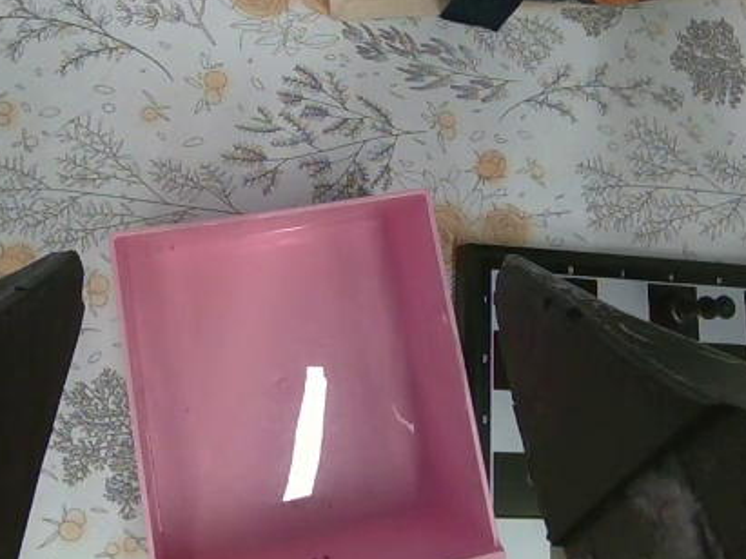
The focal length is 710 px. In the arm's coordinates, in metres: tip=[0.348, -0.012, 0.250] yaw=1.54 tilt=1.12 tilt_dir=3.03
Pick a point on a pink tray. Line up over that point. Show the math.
Pink tray: at (304, 427)
Spot straight below the gripper: (215, 324)
Offset right in the image ≈ 0.049 m
Offset up in the image ≈ -0.053 m
Image right, in the arm's axes = (cos(yaw), sin(yaw)) = (cos(1.54), sin(1.54)) = (0.031, 1.000)
Image up, in the arm's axes = (-sin(yaw), cos(yaw)) = (-1.000, 0.031)
Move = offset right × image right + offset up × image up = 0.049 × (0.031, 1.000) + (-0.053) × (-1.000, 0.031) = (0.055, 0.047) m
Goal = tip + move = (0.348, -0.012) + (0.055, 0.047) = (0.403, 0.035) m
Length of the move = √(0.055² + 0.047²) = 0.072 m
Lined up before the move (within 0.02 m)? 0.072 ≥ 0.02, so no
